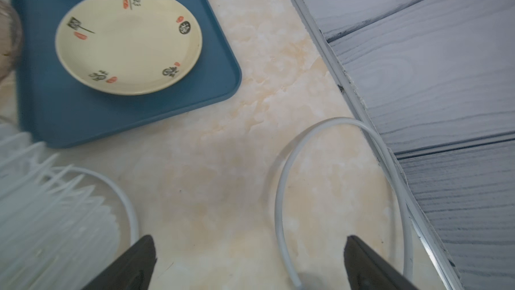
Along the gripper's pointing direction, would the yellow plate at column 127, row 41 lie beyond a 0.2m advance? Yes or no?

No

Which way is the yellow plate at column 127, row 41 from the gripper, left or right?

Easy: left.

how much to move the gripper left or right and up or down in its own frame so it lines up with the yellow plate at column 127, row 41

Move 0.143m left and 0.068m up.

